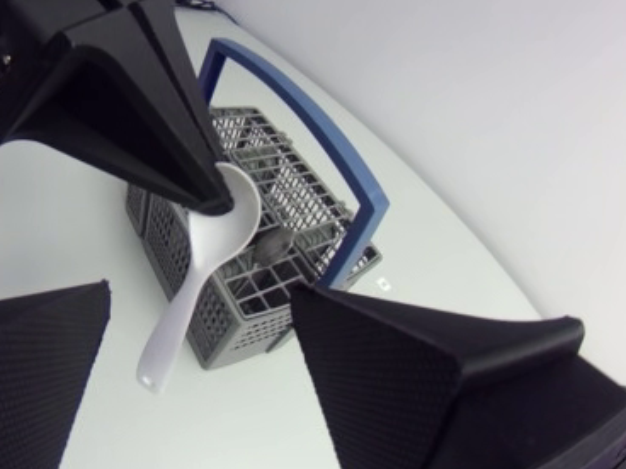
Operator: How far off is the surface at (337, 349) from whoever took this picture?
Robot: 9.2cm
Operator: Estimate depth: the surface at (303, 170).
Robot: 37.5cm
Operator: distance from the surface at (303, 170) to the surface at (524, 225)?
Robot: 45.2cm
Operator: Report the depth value at the surface at (36, 432).
Robot: 5.9cm
Operator: which is nearer, the surface at (524, 225) or the surface at (46, 186)
Robot: the surface at (46, 186)
